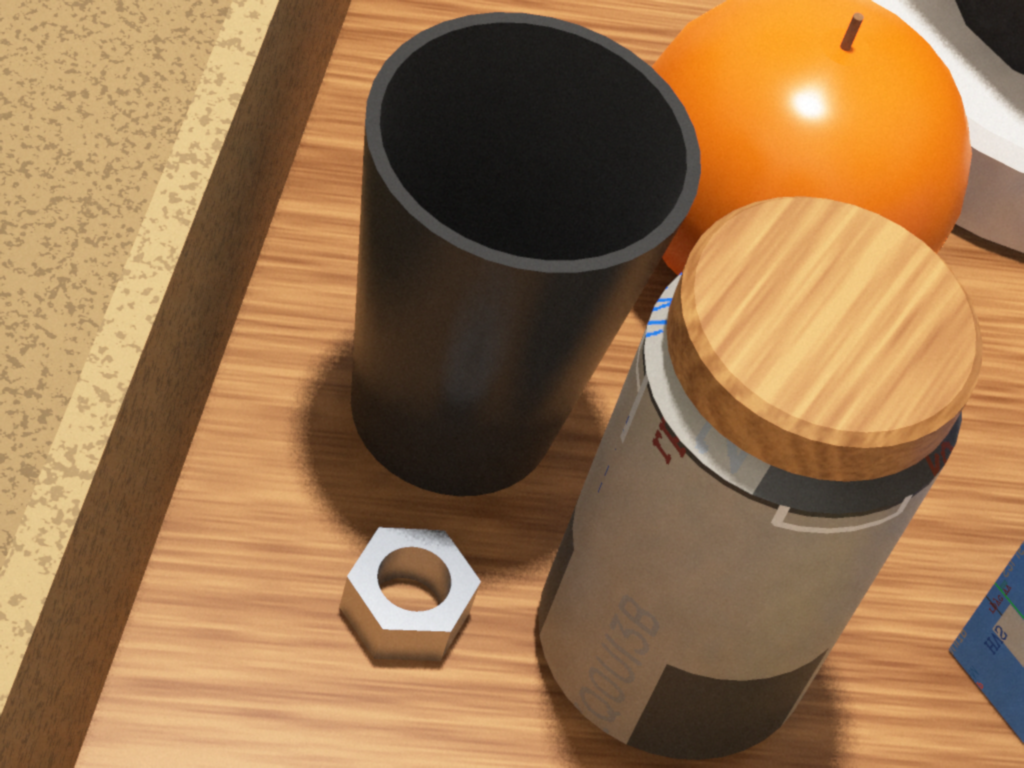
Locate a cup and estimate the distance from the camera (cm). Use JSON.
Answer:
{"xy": [516, 182], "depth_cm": 53.5}

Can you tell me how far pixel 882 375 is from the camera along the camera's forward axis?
1.401 feet

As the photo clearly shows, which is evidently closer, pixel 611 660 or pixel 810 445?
pixel 810 445

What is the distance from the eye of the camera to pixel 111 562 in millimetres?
451

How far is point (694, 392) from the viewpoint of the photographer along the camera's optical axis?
43.0 centimetres

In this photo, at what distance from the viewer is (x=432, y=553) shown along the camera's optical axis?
1.711ft

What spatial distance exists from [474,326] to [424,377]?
0.092 ft

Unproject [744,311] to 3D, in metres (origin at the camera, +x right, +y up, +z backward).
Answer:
(0.042, 0.013, -0.430)

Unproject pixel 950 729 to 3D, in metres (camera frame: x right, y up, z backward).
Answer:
(0.100, -0.079, -0.536)

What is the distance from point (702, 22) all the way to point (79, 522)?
23.7 centimetres

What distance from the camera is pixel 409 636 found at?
1.676ft

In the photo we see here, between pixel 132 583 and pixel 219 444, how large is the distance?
0.173 ft

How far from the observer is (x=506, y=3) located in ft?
2.113

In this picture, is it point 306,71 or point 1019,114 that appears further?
point 1019,114

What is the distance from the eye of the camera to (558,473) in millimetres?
557

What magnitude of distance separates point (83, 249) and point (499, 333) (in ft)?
0.427

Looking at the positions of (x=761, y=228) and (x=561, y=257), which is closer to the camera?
(x=761, y=228)

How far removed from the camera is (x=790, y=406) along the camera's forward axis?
41.9cm
